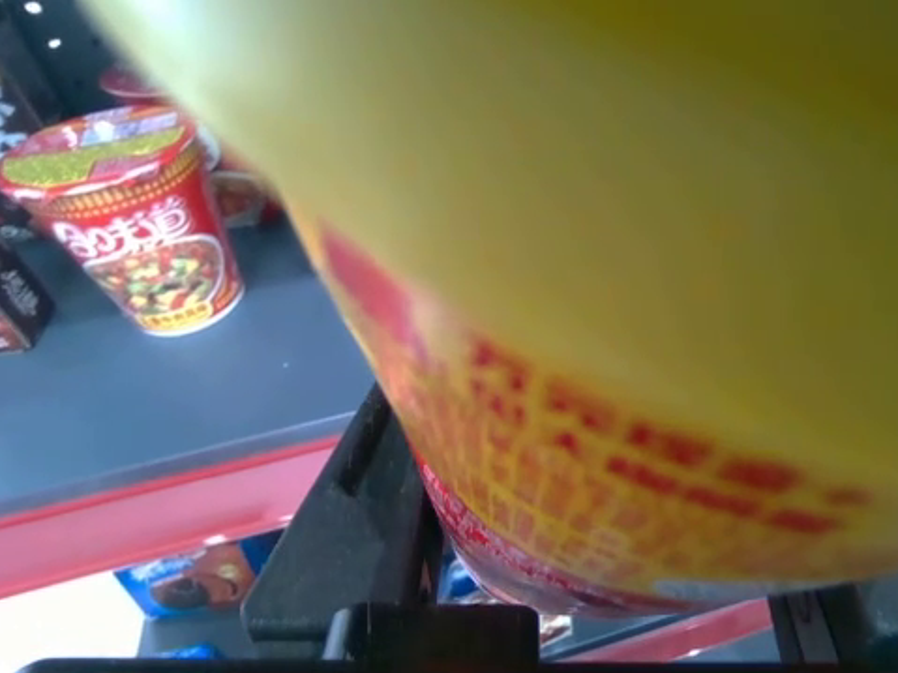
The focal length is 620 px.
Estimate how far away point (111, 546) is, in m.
0.287
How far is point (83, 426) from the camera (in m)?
0.313
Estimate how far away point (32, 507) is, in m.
0.281
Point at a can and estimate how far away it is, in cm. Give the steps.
Pixel: (109, 179)
Endpoints: (82, 267), (202, 148)
Size in pixels = √((202 − 82)² + (267 − 148)²) = 169 px
True size ≈ 8.5 cm
Distance from the camera = focal length × true size ÷ size in pixels = 620 × 8.5 ÷ 169 = 31.2 cm
